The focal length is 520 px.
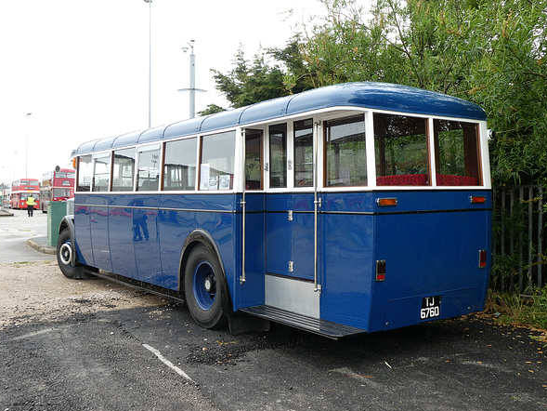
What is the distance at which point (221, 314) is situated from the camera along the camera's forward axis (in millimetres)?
6022

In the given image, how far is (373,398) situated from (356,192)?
68.8 inches

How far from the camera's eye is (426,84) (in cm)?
802

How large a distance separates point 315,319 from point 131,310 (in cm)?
336

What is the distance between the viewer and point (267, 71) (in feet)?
59.6

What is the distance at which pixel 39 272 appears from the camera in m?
10.9

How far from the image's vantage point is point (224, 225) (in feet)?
19.3

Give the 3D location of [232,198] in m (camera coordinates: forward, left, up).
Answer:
(5.78, 0.45, 0.08)

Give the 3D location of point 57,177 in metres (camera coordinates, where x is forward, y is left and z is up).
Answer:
(37.77, 15.64, 2.05)

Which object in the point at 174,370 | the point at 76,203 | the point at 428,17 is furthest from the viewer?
the point at 76,203

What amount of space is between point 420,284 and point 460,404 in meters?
1.21

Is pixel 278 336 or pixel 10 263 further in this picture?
pixel 10 263

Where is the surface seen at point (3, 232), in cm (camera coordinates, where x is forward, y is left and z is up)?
(2236, 1155, -117)

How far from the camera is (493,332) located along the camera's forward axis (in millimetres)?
6061

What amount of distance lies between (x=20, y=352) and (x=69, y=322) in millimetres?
1305

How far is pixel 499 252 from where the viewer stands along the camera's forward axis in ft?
23.3

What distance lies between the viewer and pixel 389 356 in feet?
17.3

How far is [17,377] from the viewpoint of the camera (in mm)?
4708

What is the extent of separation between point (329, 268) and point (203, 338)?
6.13ft

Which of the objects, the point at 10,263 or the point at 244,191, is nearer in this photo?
the point at 244,191

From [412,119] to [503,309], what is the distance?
3.17 m

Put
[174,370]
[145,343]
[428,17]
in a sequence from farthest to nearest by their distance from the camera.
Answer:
[428,17] > [145,343] > [174,370]

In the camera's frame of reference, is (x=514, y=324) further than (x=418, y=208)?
Yes
